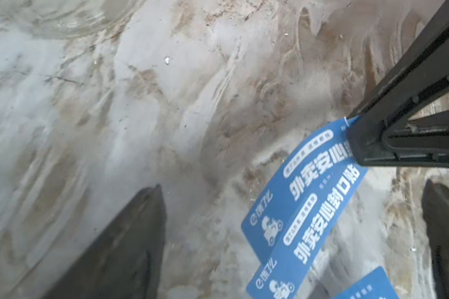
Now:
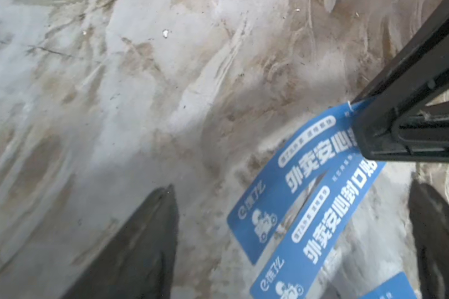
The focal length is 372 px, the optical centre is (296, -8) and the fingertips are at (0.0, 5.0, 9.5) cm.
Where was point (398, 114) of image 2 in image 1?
[387, 125]
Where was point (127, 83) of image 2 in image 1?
[133, 106]
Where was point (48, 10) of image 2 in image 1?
[62, 43]
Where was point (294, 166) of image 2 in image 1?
[297, 177]
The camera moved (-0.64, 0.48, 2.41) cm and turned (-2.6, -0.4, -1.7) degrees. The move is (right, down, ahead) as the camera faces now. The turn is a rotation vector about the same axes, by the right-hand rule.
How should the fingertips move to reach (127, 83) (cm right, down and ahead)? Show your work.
Same point in image 1: (133, 106)
Lens distortion: small
With the camera's turn undone = (133, 106) rotated by (2.6, 0.4, 1.7) degrees = (135, 83)
Parallax in x = 135 - 127 = 8 px, too small to triangulate
Depth: about 17.1 cm
Right of the camera: about -7.7 cm
Down from the camera: about 3.9 cm
From the fingertips = (right, down, depth) - fingertips = (-7.7, 3.9, 17.1) - (0.0, 5.0, 9.5) = (-7.7, -1.1, 7.6) cm
Between the fingers? no
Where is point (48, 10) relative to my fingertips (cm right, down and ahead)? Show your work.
Same point in image 1: (62, 43)
Lens distortion: small
With the camera's turn undone = (62, 43) rotated by (2.6, 0.4, 1.7) degrees = (66, 19)
Parallax in x = 66 - 48 = 18 px
Pixels from centre = 66 - 296 = -230 px
Depth = (focal length * move right - pixels from centre * move ahead) / parallax = (372 * (-0.64) - (-230) * 2.41) / 18 = (-238.08 - (-554.3)) / 18 = 316.22 / 18 = 17.6 cm
Right of the camera = (x - centre x) * depth / focal length = (48 - 296) * 17.6 / 372 = -11.7 cm
Down from the camera = (y - centre y) * depth / focal length = (10 - (-8)) * 17.6 / 372 = 0.9 cm
From the fingertips = (right, down, depth) - fingertips = (-11.7, 0.9, 17.6) - (0.0, 5.0, 9.5) = (-11.7, -4.1, 8.1) cm
Between the fingers? no
